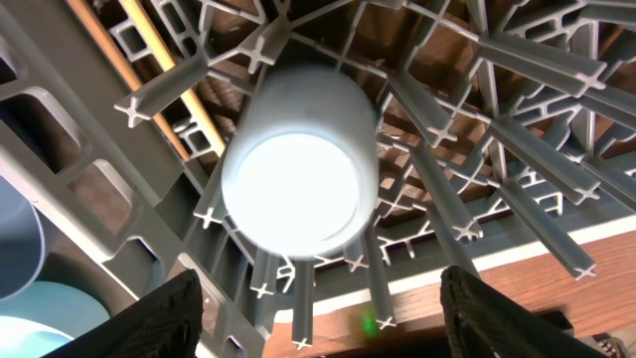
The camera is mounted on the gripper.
<question>How far away does the spot at pixel [416, 159] sit from the point where this was shot (inches)? No need to be exact. Answer in JSON.</question>
<answer>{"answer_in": 8}</answer>
<question>Depth to the spot at pixel [382, 132], please. Measure in inches. No need to be exact. Answer in JSON.</question>
<answer>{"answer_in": 9}</answer>
<question>Find how much deeper the spot at pixel [527, 296] is than the spot at pixel [79, 123] in this image. Measure in inches. No need to be exact. Answer in JSON.</question>
<answer>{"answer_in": 7}</answer>
<question>Could you tell me how far apart the spot at pixel [382, 132] and the spot at pixel [376, 72] really are (inches)? No need to be exact. Answer in JSON.</question>
<answer>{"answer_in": 2}</answer>
